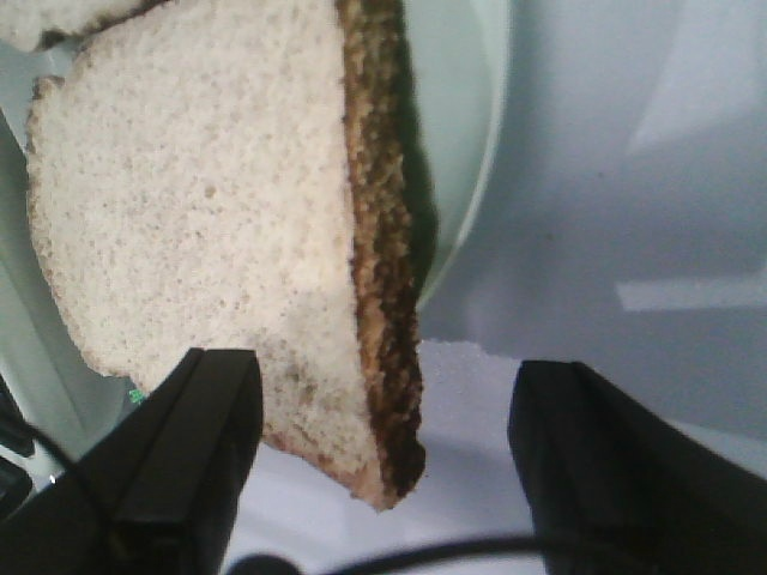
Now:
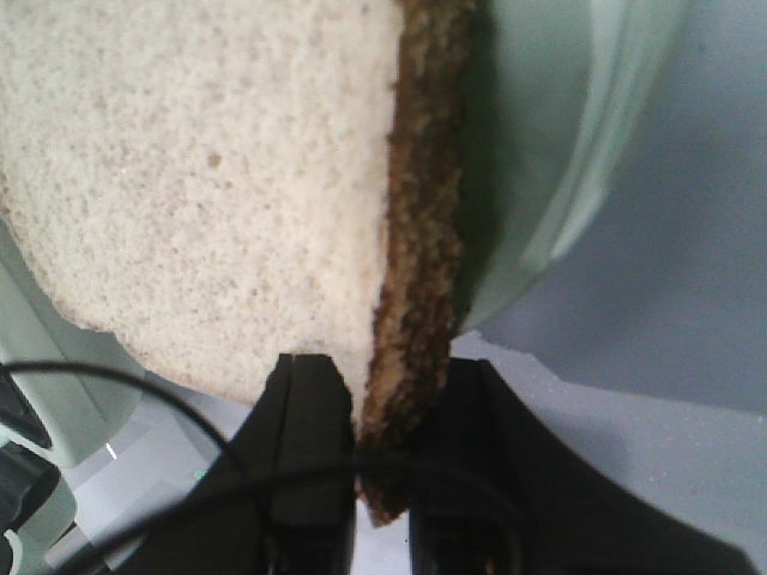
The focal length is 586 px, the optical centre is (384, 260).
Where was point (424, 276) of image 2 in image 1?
moved
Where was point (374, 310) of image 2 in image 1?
moved
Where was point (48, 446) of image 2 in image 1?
[29, 454]
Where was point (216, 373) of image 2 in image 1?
hidden
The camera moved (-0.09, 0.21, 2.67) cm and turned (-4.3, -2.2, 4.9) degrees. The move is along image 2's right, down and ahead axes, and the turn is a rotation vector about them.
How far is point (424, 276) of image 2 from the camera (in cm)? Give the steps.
In image 1: it moved, so can't triangulate
Depth by eye ≈ 8.2 cm
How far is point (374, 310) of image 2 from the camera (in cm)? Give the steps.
In image 1: it moved, so can't triangulate
Depth by eye ≈ 8.4 cm
